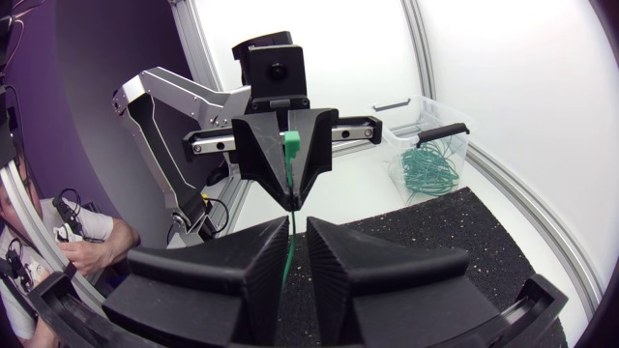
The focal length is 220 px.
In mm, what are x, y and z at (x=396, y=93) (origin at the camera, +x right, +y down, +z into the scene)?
(333, -243, 687)

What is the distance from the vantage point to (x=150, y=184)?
1.419 metres

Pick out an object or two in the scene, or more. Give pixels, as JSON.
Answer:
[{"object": "clear bin", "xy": [463, 156]}]

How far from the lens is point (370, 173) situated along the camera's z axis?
60.2cm

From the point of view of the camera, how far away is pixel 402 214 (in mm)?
407

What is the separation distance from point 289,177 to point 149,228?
1.715 metres

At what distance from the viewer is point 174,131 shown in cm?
181.0

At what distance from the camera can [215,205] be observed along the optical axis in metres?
0.605

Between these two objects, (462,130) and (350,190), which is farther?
(350,190)

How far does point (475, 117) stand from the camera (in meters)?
0.457

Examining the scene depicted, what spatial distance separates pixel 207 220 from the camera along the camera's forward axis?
0.466 metres

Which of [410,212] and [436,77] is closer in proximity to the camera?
[410,212]

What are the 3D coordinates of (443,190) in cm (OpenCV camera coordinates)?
(31.6, 6.2, 41.0)

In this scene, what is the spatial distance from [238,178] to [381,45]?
2.186 ft

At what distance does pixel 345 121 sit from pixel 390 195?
1.235 ft

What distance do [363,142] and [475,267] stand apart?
55.7cm

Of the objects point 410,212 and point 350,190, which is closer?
point 410,212

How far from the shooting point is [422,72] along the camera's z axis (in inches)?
24.51
